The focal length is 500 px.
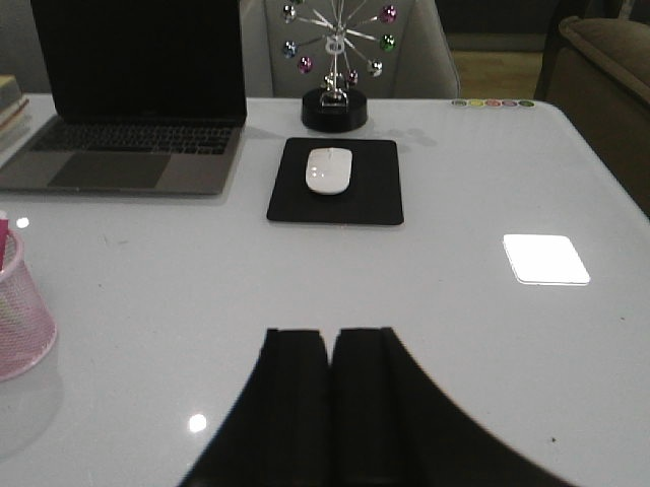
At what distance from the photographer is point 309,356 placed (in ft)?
0.34

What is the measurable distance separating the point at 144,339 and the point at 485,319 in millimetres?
316

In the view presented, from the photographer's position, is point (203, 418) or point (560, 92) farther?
point (560, 92)

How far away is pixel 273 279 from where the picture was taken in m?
0.52

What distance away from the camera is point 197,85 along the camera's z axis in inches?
30.40

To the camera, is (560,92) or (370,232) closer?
(370,232)

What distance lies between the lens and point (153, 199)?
633 mm

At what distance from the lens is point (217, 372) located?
1.397 feet

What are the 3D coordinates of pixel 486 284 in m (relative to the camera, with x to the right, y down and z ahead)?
(0.167, 0.053, 0.509)

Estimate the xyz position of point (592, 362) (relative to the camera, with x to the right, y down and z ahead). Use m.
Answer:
(0.232, 0.112, 0.433)

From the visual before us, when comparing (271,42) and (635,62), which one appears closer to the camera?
(271,42)

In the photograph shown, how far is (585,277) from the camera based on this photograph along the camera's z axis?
1.697 ft

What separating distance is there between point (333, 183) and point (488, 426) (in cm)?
33.9

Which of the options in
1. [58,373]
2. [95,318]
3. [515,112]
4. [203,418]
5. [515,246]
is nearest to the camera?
[203,418]

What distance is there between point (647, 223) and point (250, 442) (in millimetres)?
642

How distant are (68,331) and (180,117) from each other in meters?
0.43

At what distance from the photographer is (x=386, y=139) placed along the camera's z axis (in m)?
0.75

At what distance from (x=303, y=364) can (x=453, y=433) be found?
0.03 meters

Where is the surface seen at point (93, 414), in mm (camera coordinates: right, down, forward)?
(-179, 143, 396)

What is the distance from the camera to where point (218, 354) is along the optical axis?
441 mm

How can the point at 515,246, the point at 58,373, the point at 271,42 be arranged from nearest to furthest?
the point at 58,373
the point at 515,246
the point at 271,42

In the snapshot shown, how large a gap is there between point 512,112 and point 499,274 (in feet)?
1.34

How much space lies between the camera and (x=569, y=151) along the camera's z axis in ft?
2.38
